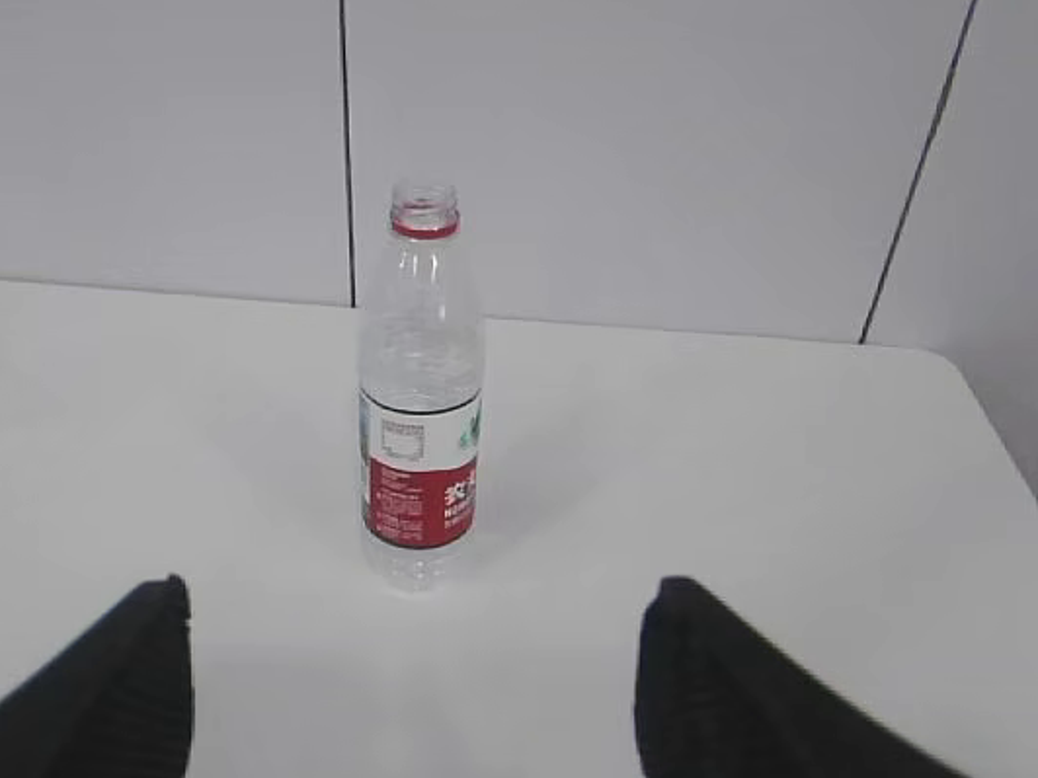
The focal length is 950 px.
Depth estimate for the red-and-white label, please. Give it in millimeters.
Answer: About 470 mm
Wider than 100 mm? I mean the bottle seen at column 420, row 357.
Answer: Nope
